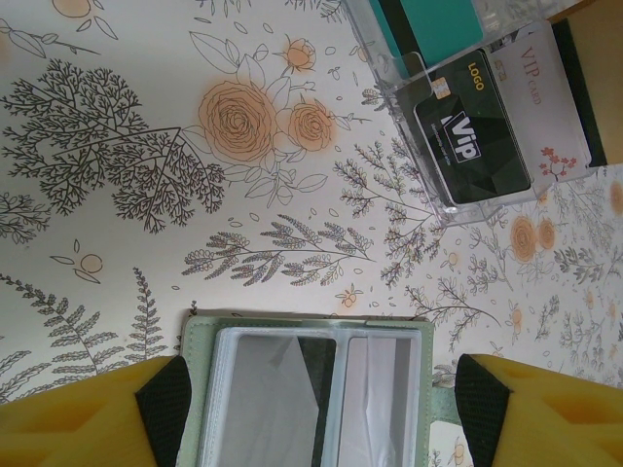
Comparing the table @ (118,117) and the opened card holder @ (293,390), the smaller distance from the camera belongs to the table.
Comparing the point at (236,233) and the point at (406,259), the smaller distance from the camera belongs to the point at (236,233).
Comparing the point at (538,202) and the point at (189,296), the smaller distance from the camera belongs to the point at (189,296).
Comparing the point at (558,29) and the point at (19,107), the smaller distance from the camera belongs to the point at (19,107).
The Euclidean distance from the point at (558,29) to the opened card holder @ (293,390) measures 23.7 cm.
Measured point to point, the point at (446,35) and the table @ (118,117) are 18.0 cm apart.
The depth of the point at (446,35) is 21.5 cm.
